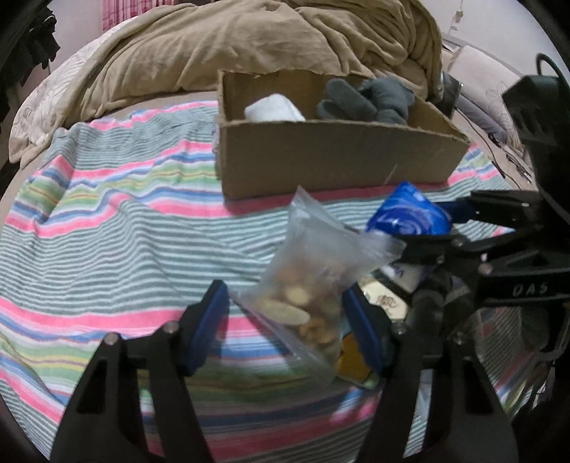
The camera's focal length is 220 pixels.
Q: What's the camera's distance to pixel <230, 61>, in centimeters? Roughly is fine.
A: 31 cm.
Q: What's the camera's distance to pixel <204, 63>, in centimeters? Roughly is fine.
A: 30 cm.
Q: What's the camera's distance to pixel <278, 117>, in centimeters? Roughly is fine.
A: 17 cm.
